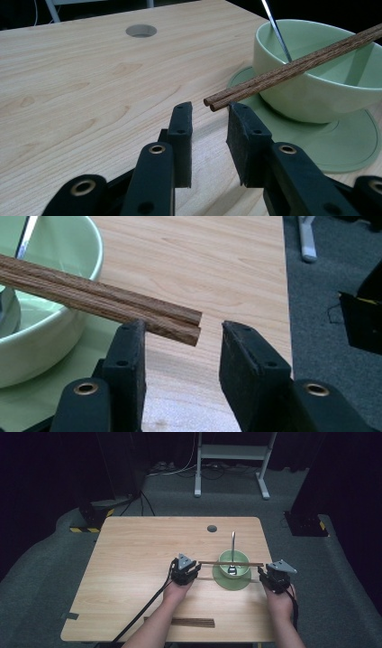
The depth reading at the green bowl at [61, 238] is 168 mm.
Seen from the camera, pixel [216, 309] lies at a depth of 225 mm.
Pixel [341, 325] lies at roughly 1232 mm from the camera.
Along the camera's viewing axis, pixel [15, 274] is 104 mm out.
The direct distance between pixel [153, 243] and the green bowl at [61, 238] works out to 110 mm.
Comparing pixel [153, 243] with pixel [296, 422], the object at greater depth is pixel [153, 243].
